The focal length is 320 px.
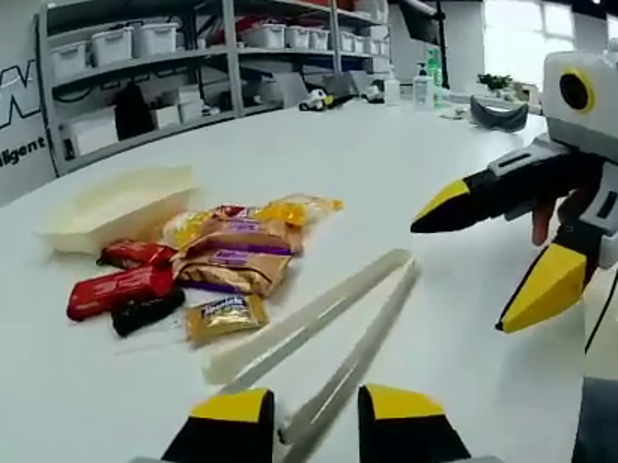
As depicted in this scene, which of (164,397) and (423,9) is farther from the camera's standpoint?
(423,9)

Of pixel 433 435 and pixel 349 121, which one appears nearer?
pixel 433 435

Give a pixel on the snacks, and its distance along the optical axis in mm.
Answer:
[196,272], 195 mm

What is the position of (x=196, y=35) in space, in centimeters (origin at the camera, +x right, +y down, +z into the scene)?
(-108.5, -190.2, 250.1)

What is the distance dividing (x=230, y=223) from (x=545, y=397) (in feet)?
0.749

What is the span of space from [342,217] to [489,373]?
0.612ft

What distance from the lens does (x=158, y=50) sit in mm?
1808

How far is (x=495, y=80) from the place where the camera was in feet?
9.382

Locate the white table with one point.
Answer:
[8,400]

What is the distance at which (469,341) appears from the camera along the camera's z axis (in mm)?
136

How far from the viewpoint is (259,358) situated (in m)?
0.142

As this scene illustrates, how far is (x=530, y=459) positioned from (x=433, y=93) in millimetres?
1360

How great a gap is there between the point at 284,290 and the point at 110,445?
0.437 ft

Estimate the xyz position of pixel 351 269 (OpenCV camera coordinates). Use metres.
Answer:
(0.027, 0.025, 0.204)

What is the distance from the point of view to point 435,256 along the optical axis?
209mm

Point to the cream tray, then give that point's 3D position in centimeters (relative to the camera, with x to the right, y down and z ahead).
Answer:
(113,208), at (-25.4, -3.3, 35.7)

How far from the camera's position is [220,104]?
8.769 feet

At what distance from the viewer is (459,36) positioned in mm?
4062

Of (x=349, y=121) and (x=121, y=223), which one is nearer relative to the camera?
(x=121, y=223)

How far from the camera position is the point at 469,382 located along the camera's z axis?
0.378 ft
